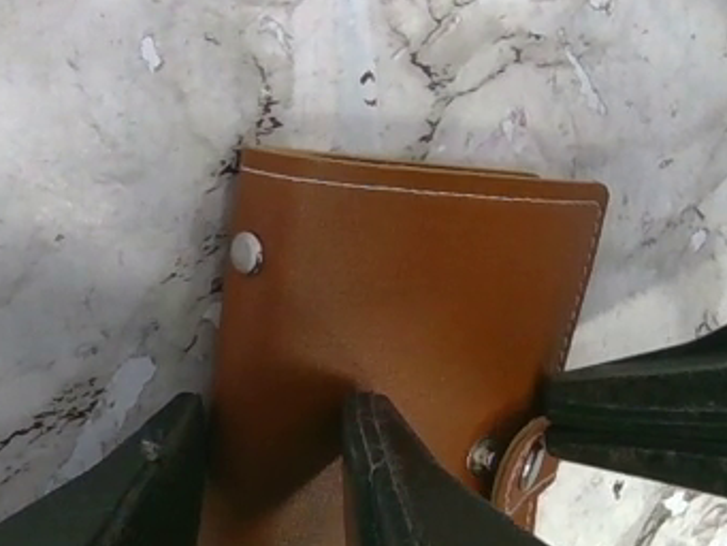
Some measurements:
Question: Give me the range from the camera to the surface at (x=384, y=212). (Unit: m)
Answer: 0.144 m

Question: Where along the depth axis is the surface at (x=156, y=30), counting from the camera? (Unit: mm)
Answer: 130 mm

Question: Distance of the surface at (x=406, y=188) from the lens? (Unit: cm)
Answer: 14.5 cm

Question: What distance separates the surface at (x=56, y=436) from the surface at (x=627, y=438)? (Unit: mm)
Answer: 96 mm

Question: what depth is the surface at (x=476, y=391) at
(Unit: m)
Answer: 0.166 m

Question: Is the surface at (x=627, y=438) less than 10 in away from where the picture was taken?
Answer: Yes

